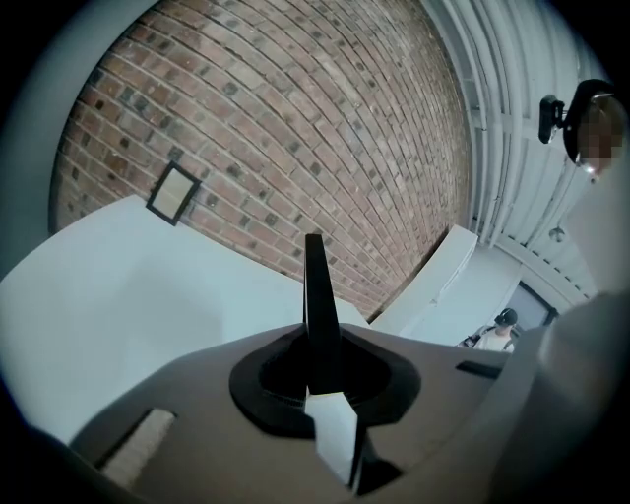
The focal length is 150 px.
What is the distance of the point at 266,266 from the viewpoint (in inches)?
23.32

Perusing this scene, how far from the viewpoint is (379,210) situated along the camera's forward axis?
28.24 inches

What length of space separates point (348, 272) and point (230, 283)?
0.649 m

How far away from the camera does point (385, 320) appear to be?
1262 mm

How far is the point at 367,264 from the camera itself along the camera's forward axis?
2.955ft

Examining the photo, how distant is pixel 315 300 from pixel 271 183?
45.6cm

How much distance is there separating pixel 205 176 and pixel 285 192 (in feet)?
0.853

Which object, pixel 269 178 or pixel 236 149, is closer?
pixel 236 149

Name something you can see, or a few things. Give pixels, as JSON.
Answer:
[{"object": "person", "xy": [497, 332]}]

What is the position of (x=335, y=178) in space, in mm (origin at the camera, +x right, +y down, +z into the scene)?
(68, -274, 534)

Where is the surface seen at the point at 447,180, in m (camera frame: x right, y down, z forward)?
(1.023, -0.550, 0.888)

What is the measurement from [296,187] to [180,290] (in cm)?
44.5

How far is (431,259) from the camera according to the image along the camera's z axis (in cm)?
122.4

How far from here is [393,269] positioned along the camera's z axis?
3.609 feet

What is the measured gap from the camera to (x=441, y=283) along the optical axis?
3.567 ft

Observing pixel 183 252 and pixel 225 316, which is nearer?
pixel 225 316

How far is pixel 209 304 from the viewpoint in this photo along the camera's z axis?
257mm

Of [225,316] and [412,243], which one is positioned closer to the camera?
[225,316]
